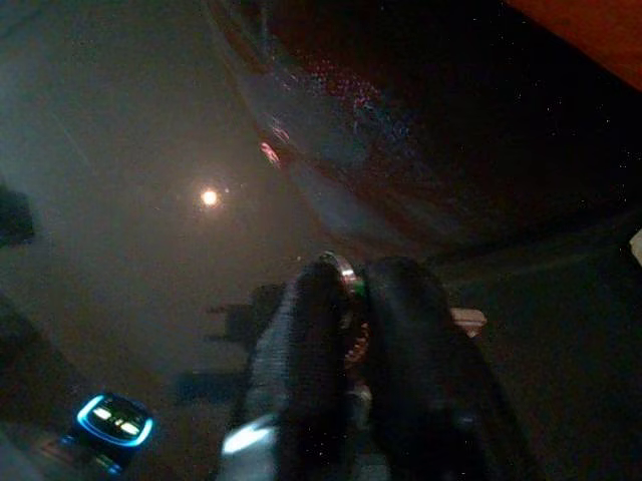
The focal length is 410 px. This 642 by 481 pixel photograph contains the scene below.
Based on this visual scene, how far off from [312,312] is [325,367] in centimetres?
1.1

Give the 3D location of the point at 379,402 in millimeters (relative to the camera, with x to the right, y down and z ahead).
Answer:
(10, 28, 68)

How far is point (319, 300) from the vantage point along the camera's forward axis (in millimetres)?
76

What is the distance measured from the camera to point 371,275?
0.286ft

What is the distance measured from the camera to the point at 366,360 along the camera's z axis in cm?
7.8

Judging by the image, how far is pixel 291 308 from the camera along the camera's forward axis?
73 mm

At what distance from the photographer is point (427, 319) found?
6.7 cm

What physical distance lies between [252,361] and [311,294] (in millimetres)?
17

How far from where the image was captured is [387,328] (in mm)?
71

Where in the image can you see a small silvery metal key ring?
(340, 268)

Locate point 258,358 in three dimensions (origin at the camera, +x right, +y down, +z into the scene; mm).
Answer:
(-10, 20, 66)

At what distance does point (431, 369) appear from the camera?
0.202 ft

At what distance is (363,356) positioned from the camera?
0.081 metres
